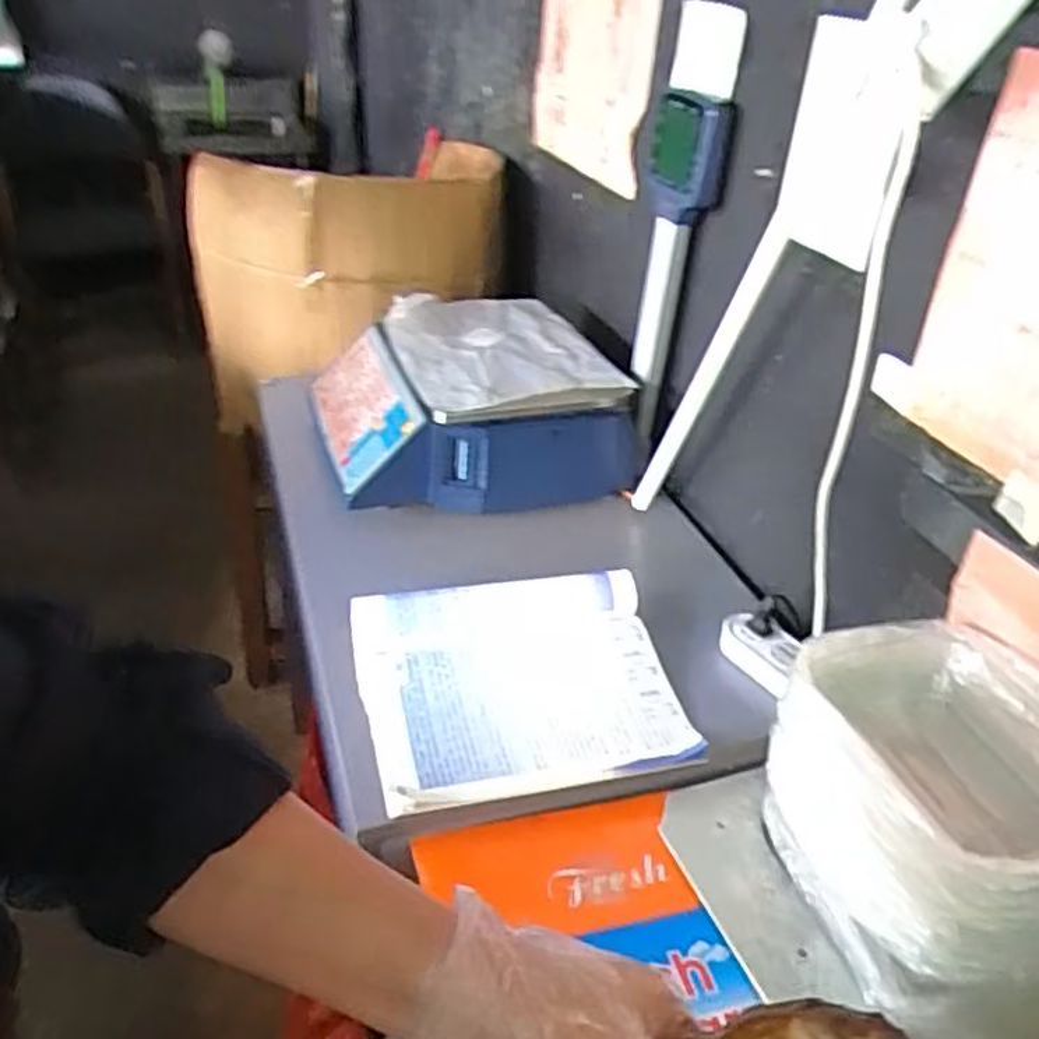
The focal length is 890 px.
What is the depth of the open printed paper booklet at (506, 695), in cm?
85.6
